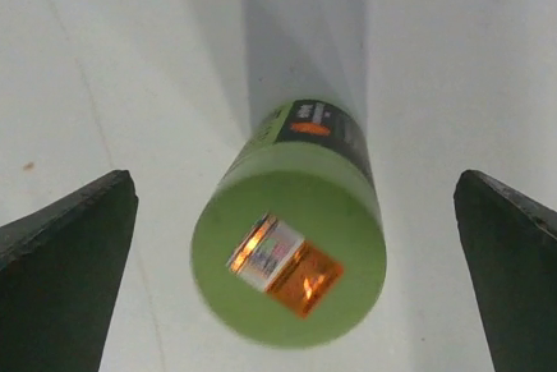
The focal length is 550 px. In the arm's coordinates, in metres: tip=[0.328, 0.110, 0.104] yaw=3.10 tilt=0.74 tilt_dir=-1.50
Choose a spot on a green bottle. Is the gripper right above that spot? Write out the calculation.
Green bottle: at (286, 242)
Where the gripper would land: (295, 182)
Offset right in the image ≈ 0.000 m
Offset up in the image ≈ -0.010 m
Image right, in the arm's axes = (cos(yaw), sin(yaw)) = (cos(3.10), sin(3.10)) = (-0.999, 0.042)
Image up, in the arm's axes = (-sin(yaw), cos(yaw)) = (-0.042, -0.999)
Move = offset right · image right + offset up · image up = 0.000 · (-0.999, 0.042) + (-0.010) · (-0.042, -0.999) = (0.000, 0.010) m
Goal = tip + move = (0.328, 0.110) + (0.000, 0.010) = (0.328, 0.120) m
Distance to move = √(0.000² + 0.010²) = 0.010 m
Lined up (within 0.02 m)? 0.010 < 0.02, so yes
